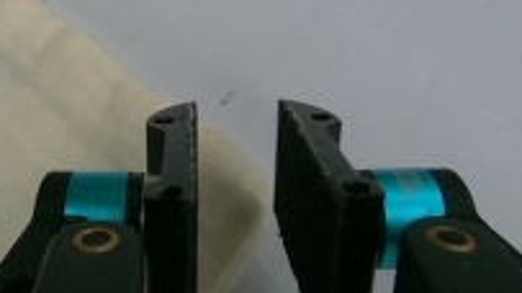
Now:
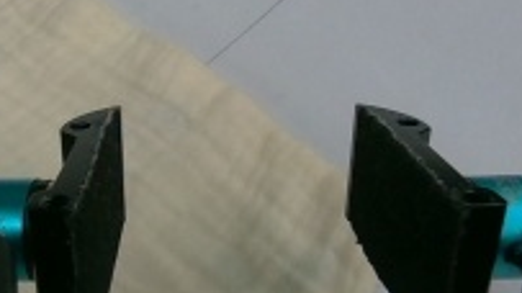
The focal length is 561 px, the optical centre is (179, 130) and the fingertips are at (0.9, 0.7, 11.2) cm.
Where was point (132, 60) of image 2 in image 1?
out of view
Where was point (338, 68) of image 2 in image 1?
[208, 2]
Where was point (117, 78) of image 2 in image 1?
out of view
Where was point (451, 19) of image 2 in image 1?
out of view
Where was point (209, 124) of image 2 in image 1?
[42, 75]
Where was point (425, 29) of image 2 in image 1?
out of view
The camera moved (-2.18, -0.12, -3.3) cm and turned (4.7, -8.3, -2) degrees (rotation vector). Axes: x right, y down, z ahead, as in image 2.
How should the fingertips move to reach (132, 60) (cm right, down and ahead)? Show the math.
Same point in image 1: out of view, so can't triangulate
Estimated depth: about 18.8 cm
Right of the camera = (x - centre x) * depth / focal length = (132 - 179) * 18.8 / 561 = -1.6 cm
Down from the camera = (y - centre y) * depth / focal length = (60 - 130) * 18.8 / 561 = -2.3 cm
From the fingertips = (right, down, depth) - fingertips = (-1.6, -2.3, 18.8) - (0.9, 0.7, 11.2) = (-2.5, -3.0, 7.6) cm
If I closed now, would that point be between the fingertips? no
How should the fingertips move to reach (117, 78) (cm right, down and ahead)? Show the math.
Same point in image 1: out of view, so can't triangulate
Estimated depth: about 18.5 cm
Right of the camera = (x - centre x) * depth / focal length = (117 - 179) * 18.5 / 561 = -2.0 cm
Down from the camera = (y - centre y) * depth / focal length = (78 - 130) * 18.5 / 561 = -1.7 cm
From the fingertips = (right, down, depth) - fingertips = (-2.0, -1.7, 18.5) - (0.9, 0.7, 11.2) = (-2.9, -2.4, 7.3) cm
If I closed now, would that point be between the fingertips? no
